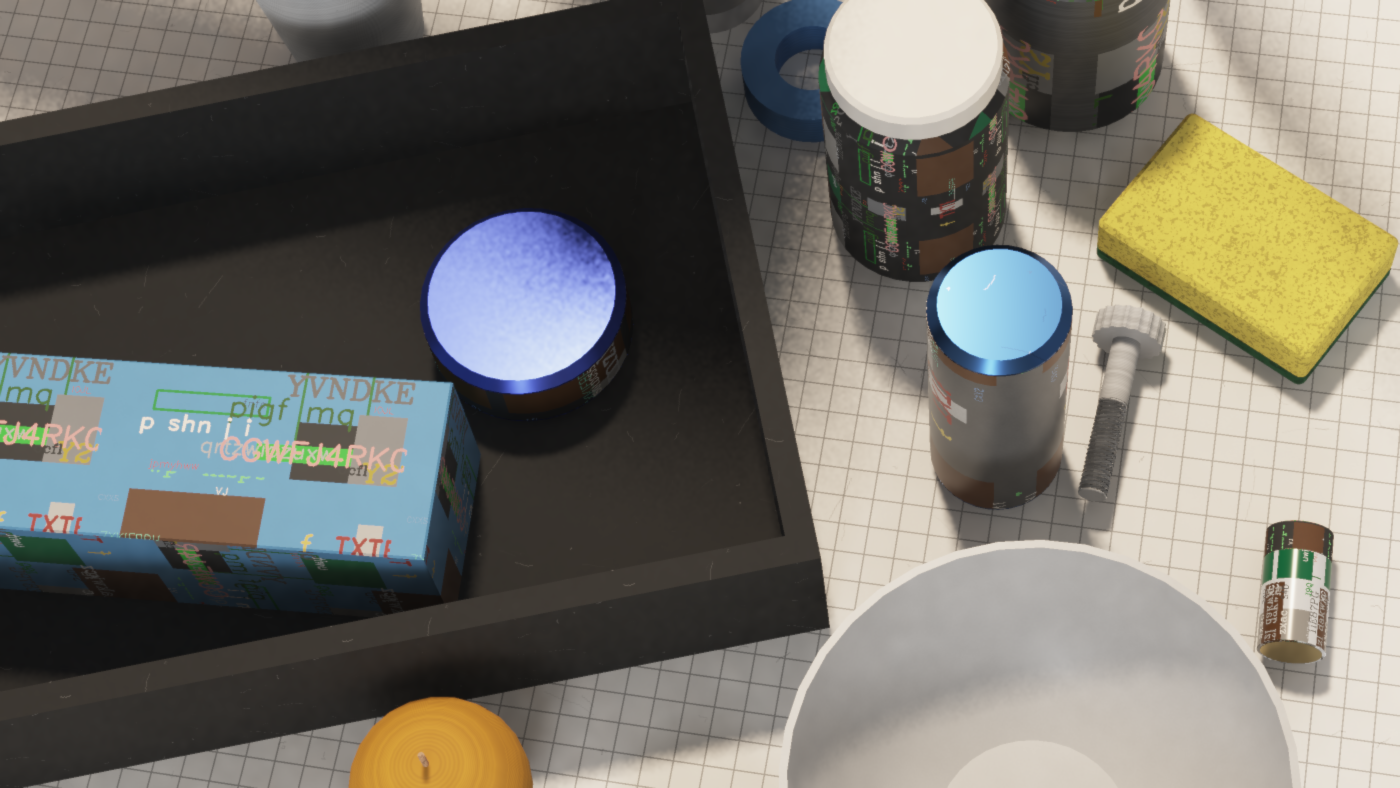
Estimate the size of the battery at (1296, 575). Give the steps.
Real span: about 5.5 cm
Edges: (1290, 663), (1301, 521)
Apparent span = sqrt((1301 - 1290)^2 + (663 - 521)^2) = 142 px
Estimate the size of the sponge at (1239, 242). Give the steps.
Real span: about 10.5 cm
Edges: (1137, 176), (1355, 317)
Apparent span = sqrt((1355 - 1137)^2 + (317 - 176)^2) = 260 px
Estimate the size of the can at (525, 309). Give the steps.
Real span: about 8.8 cm
Edges: (498, 213), (556, 416)
Apparent span = sqrt((556 - 498)^2 + (416 - 213)^2) = 211 px
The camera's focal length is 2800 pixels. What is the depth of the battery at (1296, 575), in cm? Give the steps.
Distance = focal length * real span / apparent span = 2800 * 5.5 / 142 = 108.5 cm
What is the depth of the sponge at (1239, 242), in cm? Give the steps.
Distance = focal length * real span / apparent span = 2800 * 10.5 / 260 = 113.1 cm
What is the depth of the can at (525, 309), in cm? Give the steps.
Distance = focal length * real span / apparent span = 2800 * 8.8 / 211 = 116.8 cm
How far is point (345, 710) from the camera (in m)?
1.09
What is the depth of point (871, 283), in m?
1.17
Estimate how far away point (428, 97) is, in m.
1.17
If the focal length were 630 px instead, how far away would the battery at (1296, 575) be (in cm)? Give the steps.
Distance = focal length * real span / apparent span = 630 * 5.5 / 142 = 24.4 cm
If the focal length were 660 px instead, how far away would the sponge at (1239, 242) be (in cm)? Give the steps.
Distance = focal length * real span / apparent span = 660 * 10.5 / 260 = 26.7 cm
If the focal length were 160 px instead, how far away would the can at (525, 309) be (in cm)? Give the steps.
Distance = focal length * real span / apparent span = 160 * 8.8 / 211 = 6.7 cm
